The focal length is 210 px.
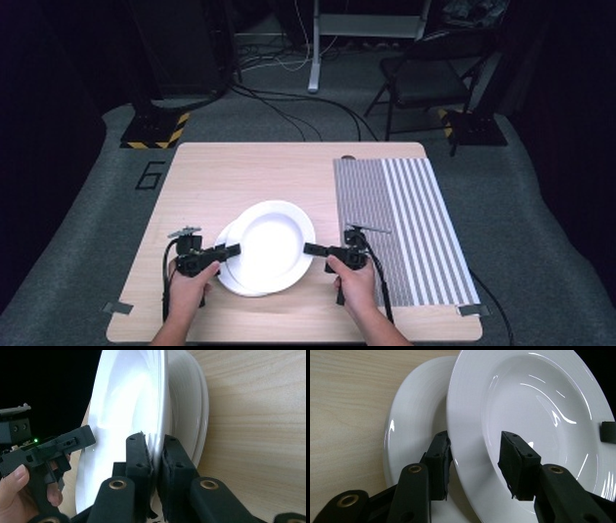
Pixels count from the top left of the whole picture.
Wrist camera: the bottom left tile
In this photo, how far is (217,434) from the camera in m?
0.182

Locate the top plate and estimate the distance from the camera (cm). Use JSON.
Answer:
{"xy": [130, 393], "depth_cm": 22.7}

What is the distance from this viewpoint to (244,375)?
0.590 feet

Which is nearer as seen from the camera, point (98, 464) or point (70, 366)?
point (98, 464)

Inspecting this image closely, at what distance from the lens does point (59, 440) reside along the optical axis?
9.19 inches

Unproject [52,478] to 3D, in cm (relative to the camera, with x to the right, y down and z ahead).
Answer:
(-12.0, 5.0, 24.1)

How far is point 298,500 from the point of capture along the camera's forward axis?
0.125m

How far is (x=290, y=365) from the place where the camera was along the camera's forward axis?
0.505 feet

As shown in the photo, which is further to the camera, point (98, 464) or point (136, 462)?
point (98, 464)

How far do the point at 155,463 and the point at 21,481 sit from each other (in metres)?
0.187

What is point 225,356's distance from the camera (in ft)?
0.670

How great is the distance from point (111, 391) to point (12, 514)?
184mm

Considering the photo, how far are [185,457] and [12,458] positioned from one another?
0.222m

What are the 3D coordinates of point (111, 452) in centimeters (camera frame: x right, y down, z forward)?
(-4.5, 1.7, 23.0)

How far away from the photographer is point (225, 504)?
6.3 cm

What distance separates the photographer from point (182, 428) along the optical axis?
153 mm

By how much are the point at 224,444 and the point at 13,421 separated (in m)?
0.249

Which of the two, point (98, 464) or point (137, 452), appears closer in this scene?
point (137, 452)
